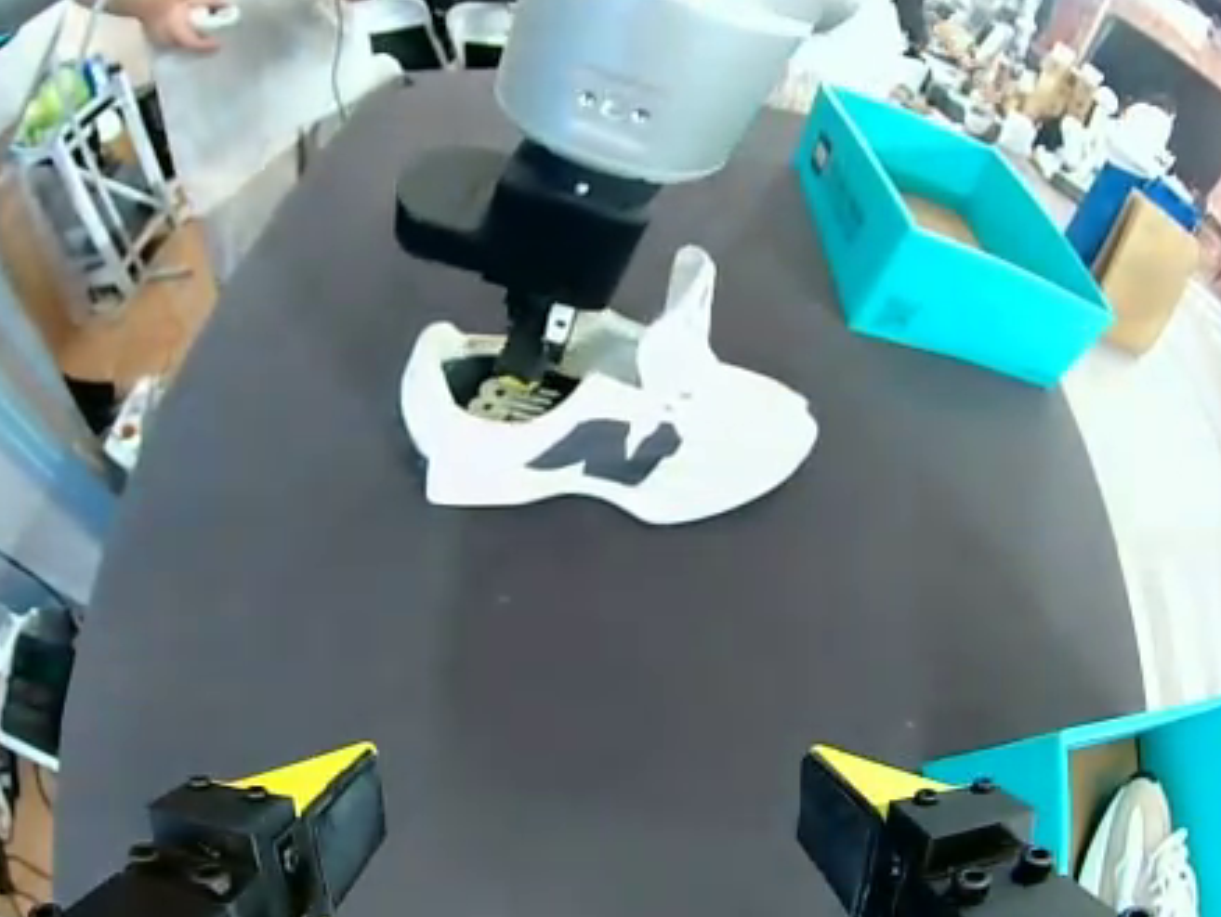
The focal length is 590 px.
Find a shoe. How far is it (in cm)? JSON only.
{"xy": [662, 430], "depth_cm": 36.1}
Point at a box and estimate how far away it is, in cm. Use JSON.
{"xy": [1010, 302], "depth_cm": 43.7}
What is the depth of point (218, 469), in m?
0.401
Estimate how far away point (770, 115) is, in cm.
74.2
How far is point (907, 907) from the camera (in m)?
0.063
